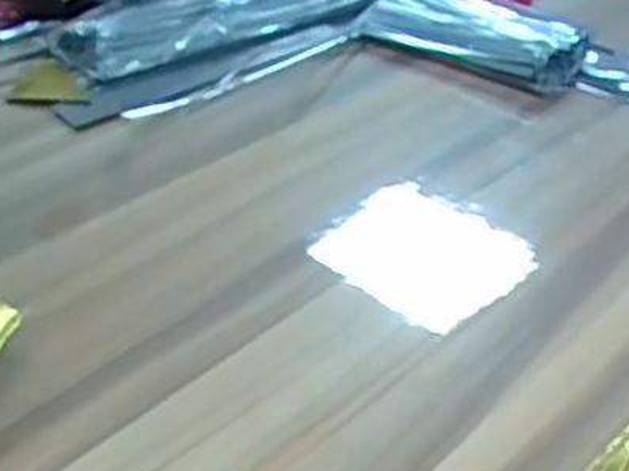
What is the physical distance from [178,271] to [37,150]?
15.2 centimetres

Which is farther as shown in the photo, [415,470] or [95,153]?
[95,153]

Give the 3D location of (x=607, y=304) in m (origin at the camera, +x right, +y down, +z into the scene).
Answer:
(0.125, 0.030, 0.412)

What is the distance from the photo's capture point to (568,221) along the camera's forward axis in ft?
1.482

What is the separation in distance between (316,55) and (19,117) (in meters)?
0.185

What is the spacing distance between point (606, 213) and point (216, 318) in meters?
0.194

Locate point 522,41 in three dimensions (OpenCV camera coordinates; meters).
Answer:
(0.125, -0.116, 0.575)

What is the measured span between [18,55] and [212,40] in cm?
12.0

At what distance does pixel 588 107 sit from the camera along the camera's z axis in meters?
0.553

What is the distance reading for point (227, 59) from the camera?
60.2 centimetres

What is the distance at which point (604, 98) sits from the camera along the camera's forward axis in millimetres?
556

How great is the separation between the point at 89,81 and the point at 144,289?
20.2cm

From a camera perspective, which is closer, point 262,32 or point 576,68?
point 576,68

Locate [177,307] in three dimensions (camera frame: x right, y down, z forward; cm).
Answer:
(-5.7, 3.0, 40.5)

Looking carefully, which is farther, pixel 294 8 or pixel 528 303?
pixel 294 8

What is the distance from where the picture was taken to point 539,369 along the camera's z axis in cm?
38.1

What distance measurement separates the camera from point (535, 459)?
348 mm

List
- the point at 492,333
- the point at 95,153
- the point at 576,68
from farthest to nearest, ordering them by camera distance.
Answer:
the point at 576,68
the point at 95,153
the point at 492,333

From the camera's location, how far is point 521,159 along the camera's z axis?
19.77 inches

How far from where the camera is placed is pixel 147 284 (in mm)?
411

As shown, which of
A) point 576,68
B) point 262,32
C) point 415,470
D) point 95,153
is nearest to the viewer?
point 415,470

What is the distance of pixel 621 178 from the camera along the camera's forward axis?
48.3cm

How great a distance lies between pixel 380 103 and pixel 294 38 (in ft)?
0.371
